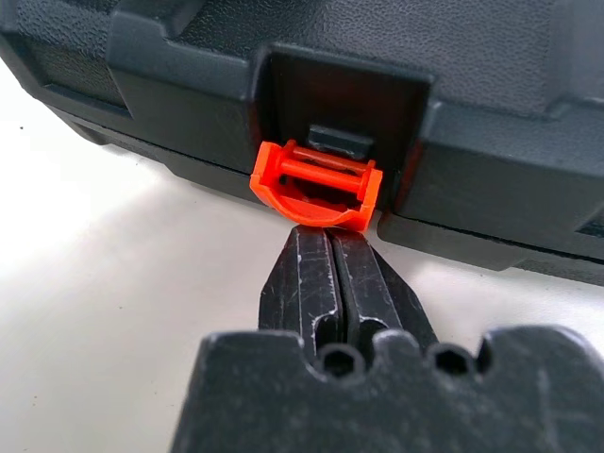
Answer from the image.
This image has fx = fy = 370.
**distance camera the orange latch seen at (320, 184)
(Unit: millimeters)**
86 mm from the camera.

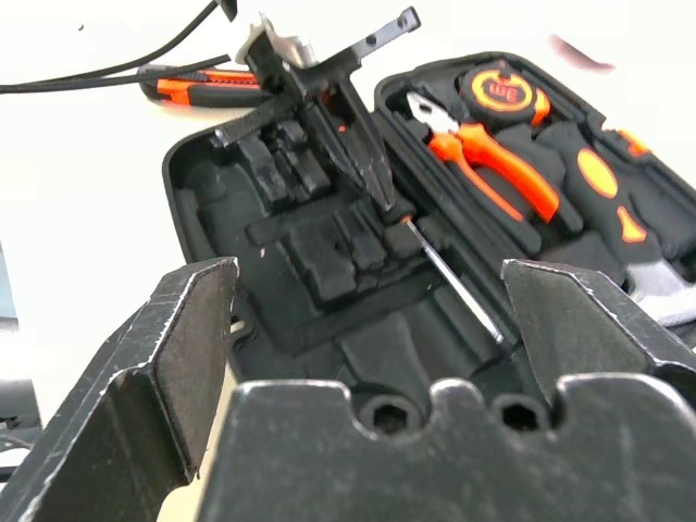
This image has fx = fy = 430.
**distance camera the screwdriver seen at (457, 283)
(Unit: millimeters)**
231 mm from the camera.

